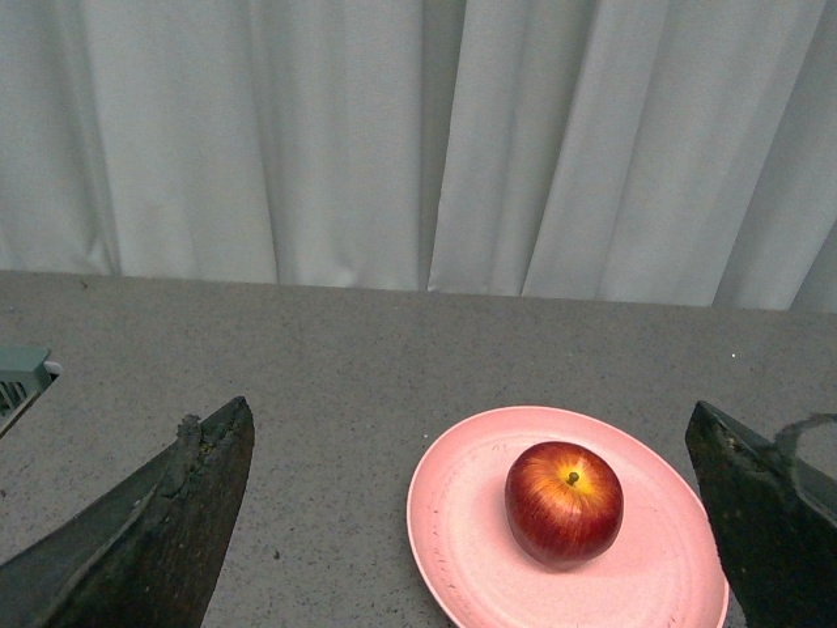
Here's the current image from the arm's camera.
Tell me how much farther the gripper must advance to line up with the apple at (563,501).
=> 6.1 inches
If you want to line up with the apple at (563,501), is it a left or a right move?
=> right
What vertical offset, in the gripper frame, lies between the apple at (563,501) and the gripper's approach axis?
=> down 7.9 inches
